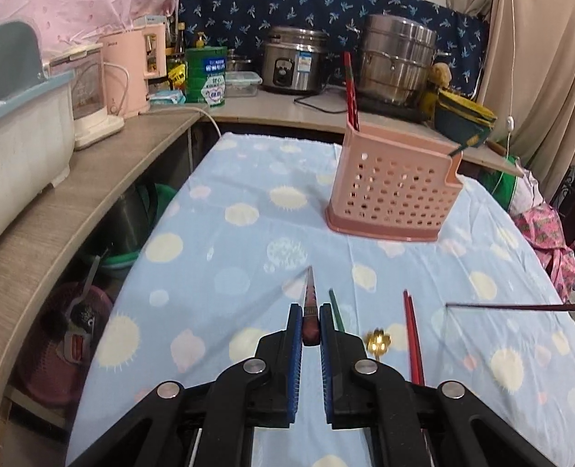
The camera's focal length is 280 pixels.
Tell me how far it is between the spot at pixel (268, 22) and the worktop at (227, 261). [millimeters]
1169 millimeters
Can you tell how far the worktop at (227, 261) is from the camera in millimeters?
333 millimeters
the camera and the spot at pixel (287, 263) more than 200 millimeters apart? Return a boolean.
true
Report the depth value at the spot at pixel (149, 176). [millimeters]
791 millimeters
